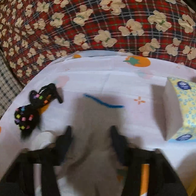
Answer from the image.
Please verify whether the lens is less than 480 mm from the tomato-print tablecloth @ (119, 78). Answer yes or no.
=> Yes.
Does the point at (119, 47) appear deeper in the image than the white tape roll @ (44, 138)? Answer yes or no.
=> Yes.
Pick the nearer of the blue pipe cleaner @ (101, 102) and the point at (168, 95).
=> point at (168, 95)
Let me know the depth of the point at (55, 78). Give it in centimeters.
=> 28.8
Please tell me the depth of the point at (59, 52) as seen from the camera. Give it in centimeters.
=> 40.0
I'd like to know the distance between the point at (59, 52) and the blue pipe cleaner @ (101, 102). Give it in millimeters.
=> 384
